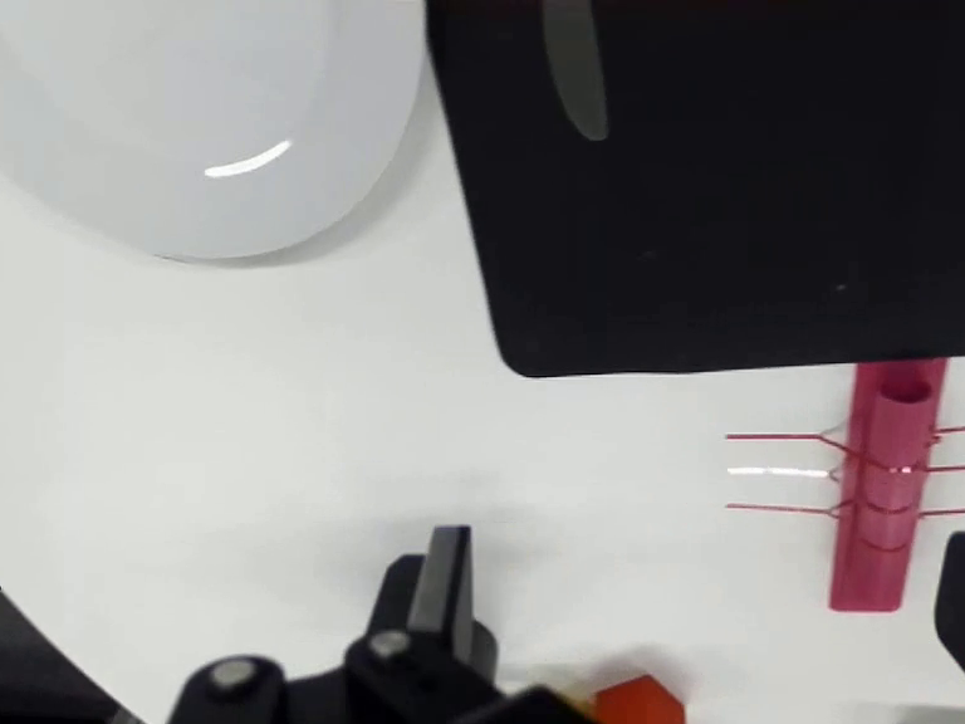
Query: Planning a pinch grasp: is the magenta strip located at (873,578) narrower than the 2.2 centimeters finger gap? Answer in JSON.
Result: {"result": false}
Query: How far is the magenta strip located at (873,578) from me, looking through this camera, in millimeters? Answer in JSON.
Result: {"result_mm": 502}
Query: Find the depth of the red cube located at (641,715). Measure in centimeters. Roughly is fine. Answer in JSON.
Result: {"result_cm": 61}
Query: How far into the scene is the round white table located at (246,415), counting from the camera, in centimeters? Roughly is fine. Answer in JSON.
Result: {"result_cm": 52}
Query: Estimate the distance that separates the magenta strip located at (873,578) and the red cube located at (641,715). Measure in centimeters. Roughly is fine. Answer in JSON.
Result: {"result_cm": 20}
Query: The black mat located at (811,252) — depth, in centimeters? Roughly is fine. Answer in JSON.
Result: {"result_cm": 40}
